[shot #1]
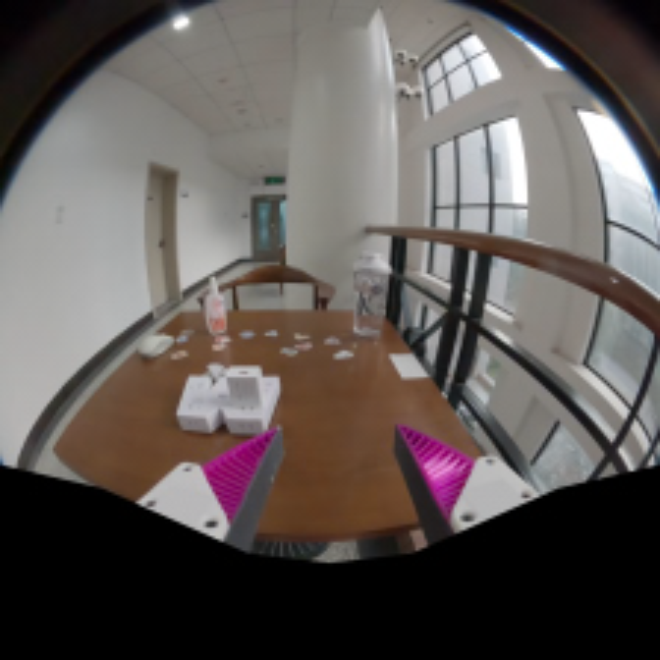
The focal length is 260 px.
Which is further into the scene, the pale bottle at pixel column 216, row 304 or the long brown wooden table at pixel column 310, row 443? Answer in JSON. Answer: {"value": "pale bottle"}
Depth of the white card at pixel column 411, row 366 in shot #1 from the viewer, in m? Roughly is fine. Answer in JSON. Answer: {"value_m": 0.5}
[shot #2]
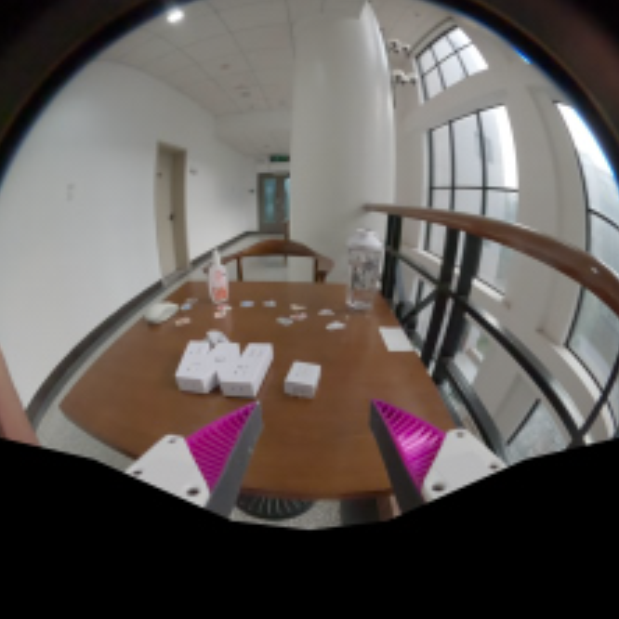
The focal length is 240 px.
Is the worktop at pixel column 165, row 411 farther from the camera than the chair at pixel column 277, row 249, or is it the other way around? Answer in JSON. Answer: {"value": "chair"}
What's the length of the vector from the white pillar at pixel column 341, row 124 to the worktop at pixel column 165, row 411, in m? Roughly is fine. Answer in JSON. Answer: {"value_m": 1.8}
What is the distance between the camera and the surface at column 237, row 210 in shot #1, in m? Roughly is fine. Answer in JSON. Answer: {"value_m": 6.4}
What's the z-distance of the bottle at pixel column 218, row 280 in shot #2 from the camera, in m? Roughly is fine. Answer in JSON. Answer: {"value_m": 0.6}
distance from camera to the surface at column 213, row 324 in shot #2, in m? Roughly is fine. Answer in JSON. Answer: {"value_m": 0.5}
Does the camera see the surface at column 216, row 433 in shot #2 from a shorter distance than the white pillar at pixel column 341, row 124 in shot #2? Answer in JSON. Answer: {"value": true}
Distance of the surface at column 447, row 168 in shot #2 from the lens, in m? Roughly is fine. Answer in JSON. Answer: {"value_m": 4.4}
